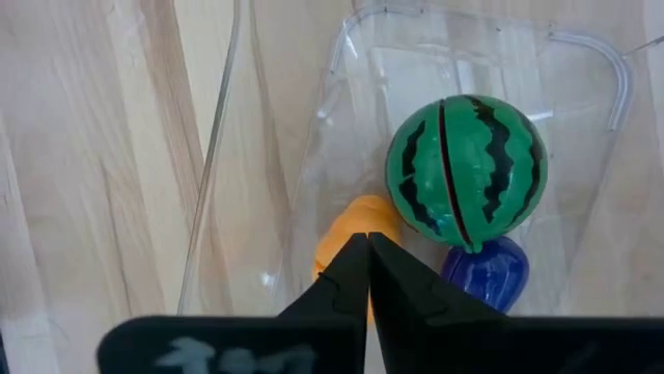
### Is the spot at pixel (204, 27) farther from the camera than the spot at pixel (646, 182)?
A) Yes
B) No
A

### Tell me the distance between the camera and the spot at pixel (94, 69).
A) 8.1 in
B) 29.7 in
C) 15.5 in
A

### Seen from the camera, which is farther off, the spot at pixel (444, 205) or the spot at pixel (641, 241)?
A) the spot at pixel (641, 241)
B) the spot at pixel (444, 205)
A

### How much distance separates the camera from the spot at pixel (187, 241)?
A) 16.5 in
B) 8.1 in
B

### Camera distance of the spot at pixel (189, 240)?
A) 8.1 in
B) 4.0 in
A

